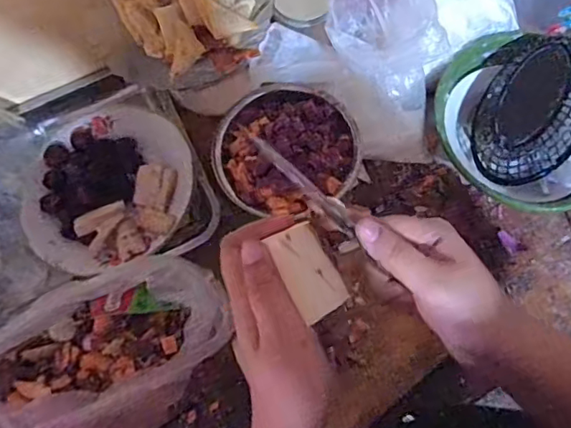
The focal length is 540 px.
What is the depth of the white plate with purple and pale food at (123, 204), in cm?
66.2
